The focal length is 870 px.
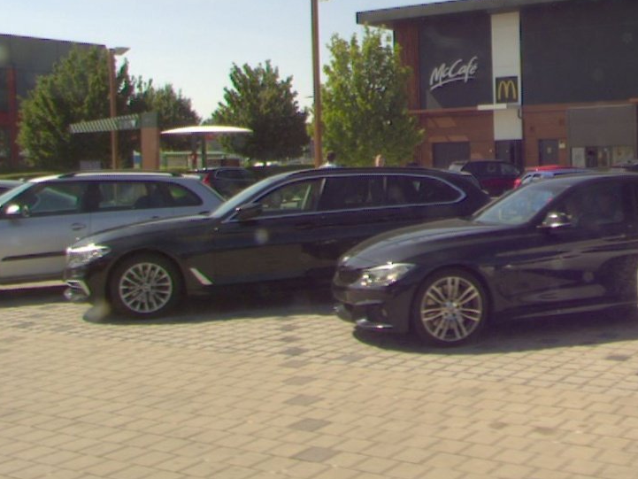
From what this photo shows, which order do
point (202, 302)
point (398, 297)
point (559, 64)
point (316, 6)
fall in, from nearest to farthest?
1. point (398, 297)
2. point (202, 302)
3. point (316, 6)
4. point (559, 64)

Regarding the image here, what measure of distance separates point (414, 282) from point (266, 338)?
1.63 metres

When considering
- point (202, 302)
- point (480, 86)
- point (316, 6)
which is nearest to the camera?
point (202, 302)

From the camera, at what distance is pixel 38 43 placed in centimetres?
8053

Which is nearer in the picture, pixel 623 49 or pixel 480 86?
pixel 623 49

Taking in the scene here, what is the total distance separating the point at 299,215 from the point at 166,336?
6.53 ft

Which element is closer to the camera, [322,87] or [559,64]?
[322,87]

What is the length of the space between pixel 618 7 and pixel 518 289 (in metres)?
36.0

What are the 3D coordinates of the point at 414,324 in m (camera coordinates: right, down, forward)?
(0.80, 0.68, 7.26)

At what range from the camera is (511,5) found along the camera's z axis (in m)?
41.1

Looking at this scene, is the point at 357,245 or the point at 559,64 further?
the point at 559,64

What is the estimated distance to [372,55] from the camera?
23.6 m

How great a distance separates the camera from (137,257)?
9661 millimetres

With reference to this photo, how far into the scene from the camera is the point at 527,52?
42.6m

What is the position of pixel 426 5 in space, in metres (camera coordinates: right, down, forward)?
(5.43, -11.58, 44.31)

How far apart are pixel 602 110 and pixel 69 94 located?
75.5 ft

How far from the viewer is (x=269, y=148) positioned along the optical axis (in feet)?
153

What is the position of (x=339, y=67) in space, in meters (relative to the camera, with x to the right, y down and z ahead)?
(0.58, -4.41, 23.61)

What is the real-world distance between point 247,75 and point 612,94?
18.7m

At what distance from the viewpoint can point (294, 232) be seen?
32.3 feet

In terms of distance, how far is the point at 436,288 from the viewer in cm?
725

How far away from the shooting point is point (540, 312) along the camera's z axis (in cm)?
747

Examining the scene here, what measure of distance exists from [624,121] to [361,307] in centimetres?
3437
